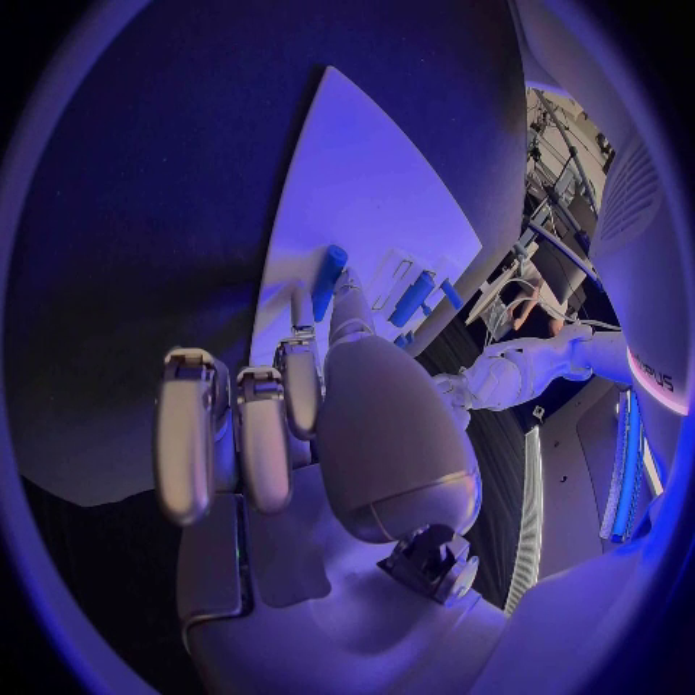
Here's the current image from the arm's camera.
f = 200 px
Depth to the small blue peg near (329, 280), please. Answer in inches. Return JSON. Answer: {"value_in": 5.2}
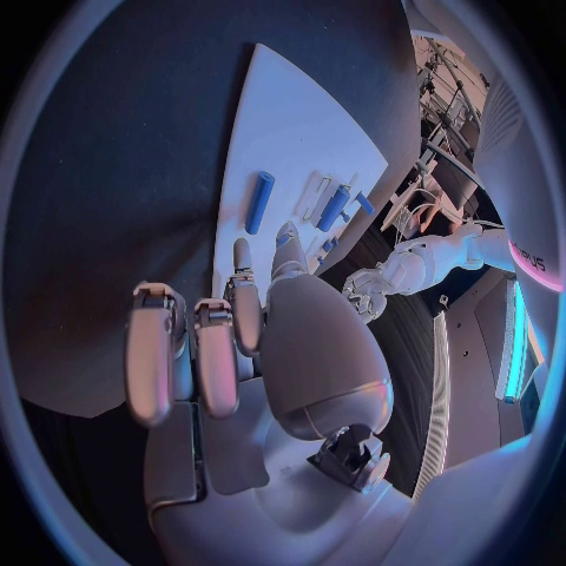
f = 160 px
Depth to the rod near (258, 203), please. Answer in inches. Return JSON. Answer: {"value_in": 5.0}
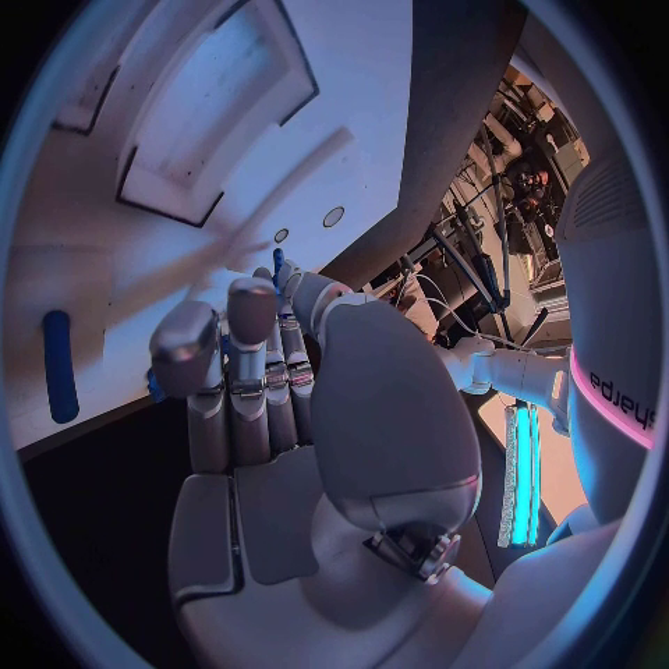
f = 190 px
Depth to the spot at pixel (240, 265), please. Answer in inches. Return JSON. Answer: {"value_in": 5.3}
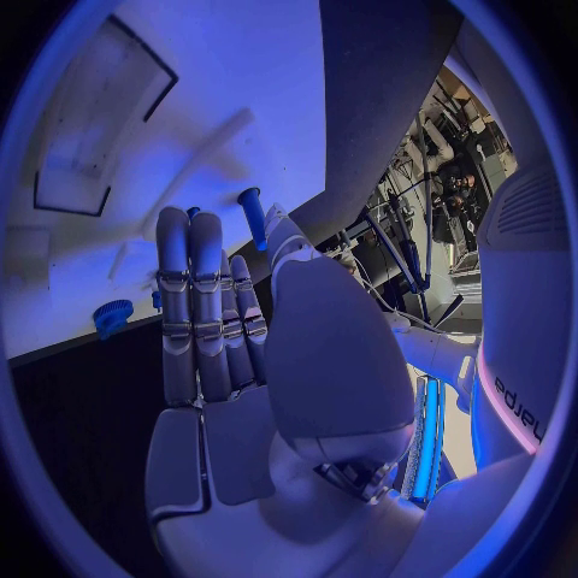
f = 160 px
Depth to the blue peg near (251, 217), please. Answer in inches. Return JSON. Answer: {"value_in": 5.1}
